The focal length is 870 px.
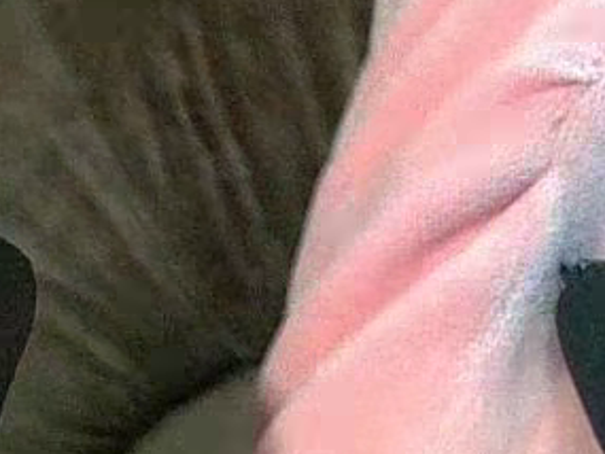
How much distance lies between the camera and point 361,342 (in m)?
0.119

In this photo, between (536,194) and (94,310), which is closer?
(536,194)

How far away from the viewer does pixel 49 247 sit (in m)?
0.606

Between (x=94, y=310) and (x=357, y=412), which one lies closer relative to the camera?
(x=357, y=412)

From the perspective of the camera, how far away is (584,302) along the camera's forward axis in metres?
0.096

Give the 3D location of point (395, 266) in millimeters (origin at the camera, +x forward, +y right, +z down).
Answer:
(120, 13, 5)

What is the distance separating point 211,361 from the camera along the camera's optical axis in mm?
693

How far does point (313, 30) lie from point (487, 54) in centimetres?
45.4

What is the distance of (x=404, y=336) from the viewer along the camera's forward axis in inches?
4.44

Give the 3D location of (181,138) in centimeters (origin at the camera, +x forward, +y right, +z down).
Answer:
(60.5, -8.6, -6.3)

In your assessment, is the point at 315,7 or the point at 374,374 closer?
the point at 374,374

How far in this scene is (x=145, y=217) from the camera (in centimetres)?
62.7

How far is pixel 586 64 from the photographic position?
0.113 m

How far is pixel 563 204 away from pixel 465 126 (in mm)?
21

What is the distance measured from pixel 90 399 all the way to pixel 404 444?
575mm

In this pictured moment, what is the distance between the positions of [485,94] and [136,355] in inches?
22.45

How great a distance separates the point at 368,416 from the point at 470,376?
0.016 m

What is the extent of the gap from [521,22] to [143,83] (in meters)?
0.498

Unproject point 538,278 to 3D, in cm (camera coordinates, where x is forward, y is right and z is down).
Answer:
(10.6, 2.8, 0.6)

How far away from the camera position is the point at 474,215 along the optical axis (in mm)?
114

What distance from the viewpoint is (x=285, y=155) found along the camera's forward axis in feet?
1.968
